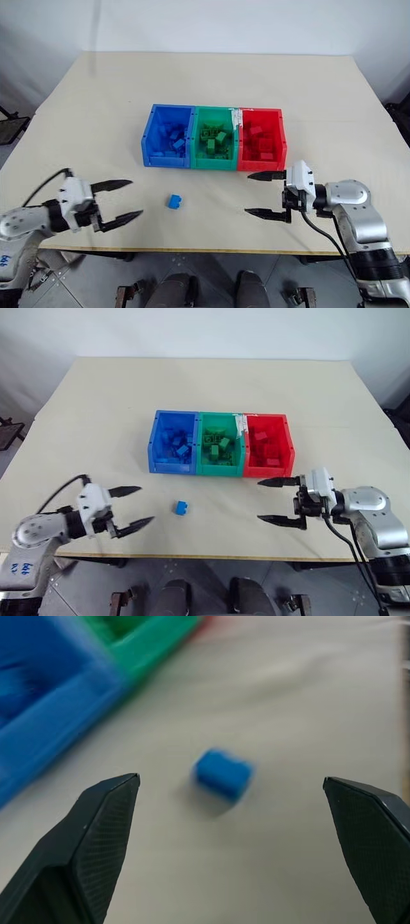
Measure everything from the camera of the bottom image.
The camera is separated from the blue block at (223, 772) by 165 mm.
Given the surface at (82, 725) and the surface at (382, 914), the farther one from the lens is the surface at (82, 725).
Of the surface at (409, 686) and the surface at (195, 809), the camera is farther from the surface at (409, 686).
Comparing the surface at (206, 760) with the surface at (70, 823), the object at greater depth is the surface at (206, 760).
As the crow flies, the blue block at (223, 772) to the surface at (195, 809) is 27 mm.
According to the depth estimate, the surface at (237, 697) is 223 mm from the camera.
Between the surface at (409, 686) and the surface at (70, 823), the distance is 268 mm.
